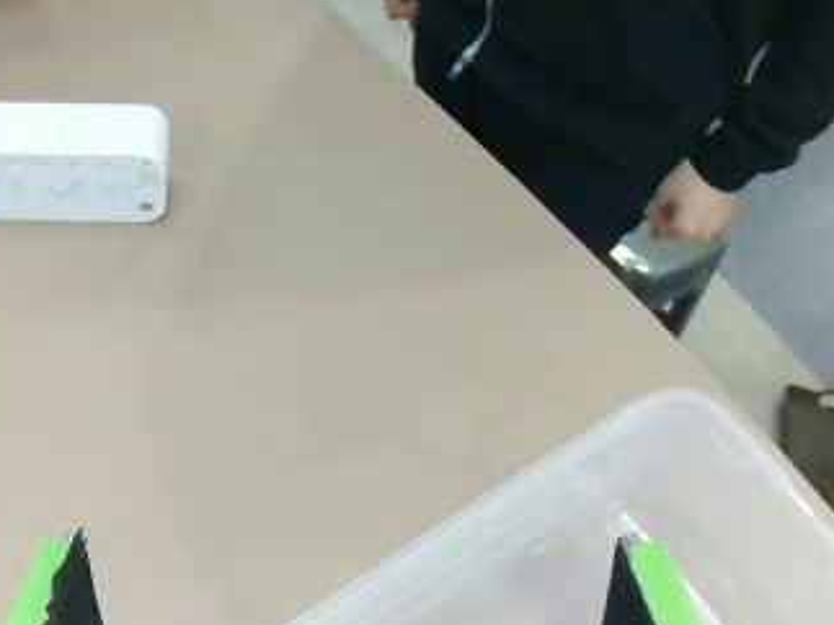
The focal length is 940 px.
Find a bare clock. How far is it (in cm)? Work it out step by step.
Pixel: (65, 163)
Edge pixels: (63, 220), (66, 103)
Size in the image = √((66 − 63)² + (220 − 103)²) = 117 px
Physical size ≈ 7.8 cm
Depth = focal length × physical size / size in the image = 940 × 7.8 / 117 = 62.7 cm
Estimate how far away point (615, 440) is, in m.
0.462
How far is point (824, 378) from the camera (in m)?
1.821
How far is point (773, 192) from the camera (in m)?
2.145
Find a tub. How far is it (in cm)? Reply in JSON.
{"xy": [711, 502], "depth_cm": 48.7}
